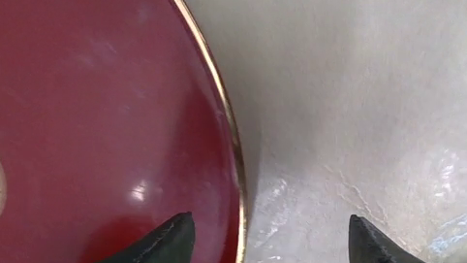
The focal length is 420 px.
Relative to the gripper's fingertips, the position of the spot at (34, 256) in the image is lower.
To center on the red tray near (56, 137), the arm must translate left.
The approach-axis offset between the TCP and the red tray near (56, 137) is 1.8 in.
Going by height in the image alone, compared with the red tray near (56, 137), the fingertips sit lower.
